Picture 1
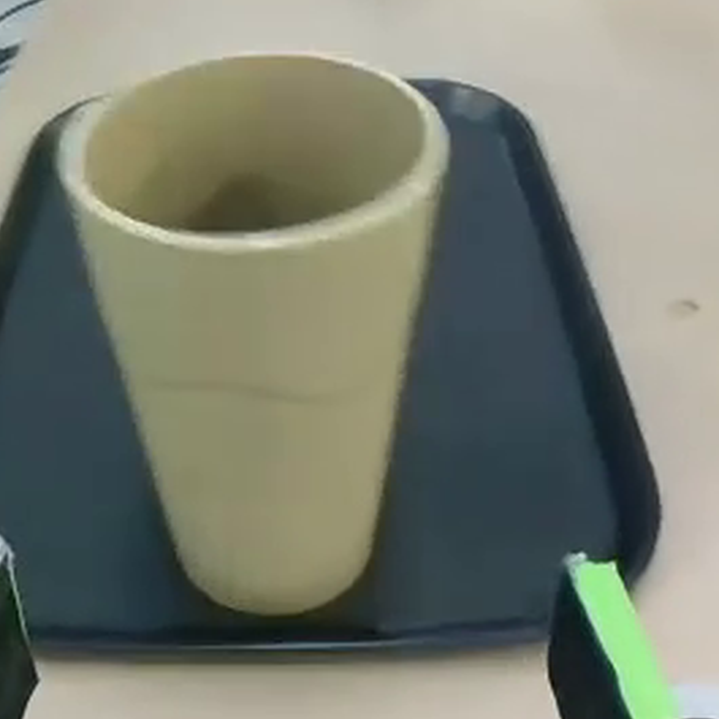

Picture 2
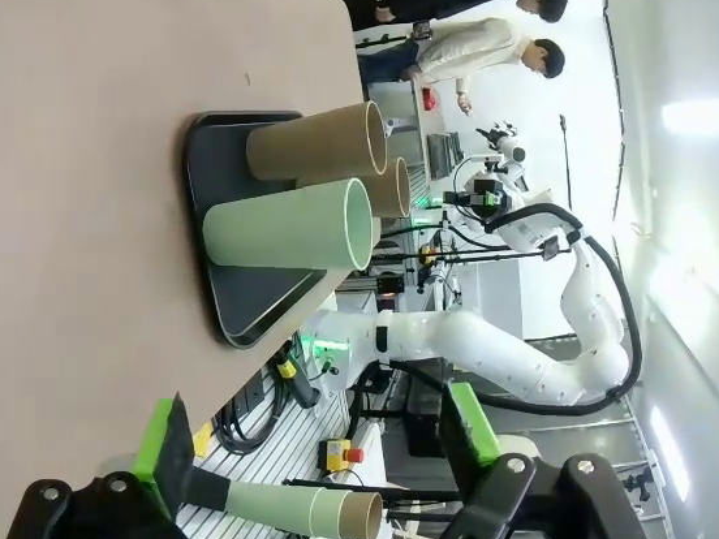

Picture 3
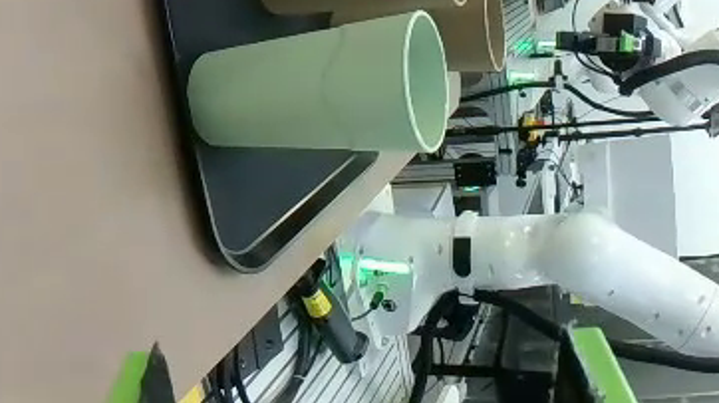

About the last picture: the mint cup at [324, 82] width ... 73 mm
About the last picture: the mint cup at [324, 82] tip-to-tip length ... 173 mm
